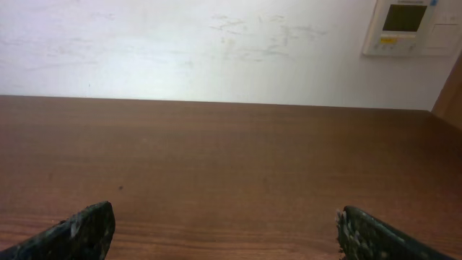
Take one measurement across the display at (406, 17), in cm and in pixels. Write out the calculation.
Real size ~ 7.9 cm
Endpoints: (386, 17), (421, 18)
Apparent size = sqrt((421 - 386)**2 + (18 - 17)**2) = 35 px
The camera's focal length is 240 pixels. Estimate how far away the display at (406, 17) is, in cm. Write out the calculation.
Distance = focal length * real size / apparent size = 240 * 7.9 / 35 = 54.2 cm
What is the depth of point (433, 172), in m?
0.400
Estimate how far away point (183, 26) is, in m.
0.538
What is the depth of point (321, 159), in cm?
42.0
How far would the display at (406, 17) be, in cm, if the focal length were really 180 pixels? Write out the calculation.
Distance = focal length * real size / apparent size = 180 * 7.9 / 35 = 40.6 cm
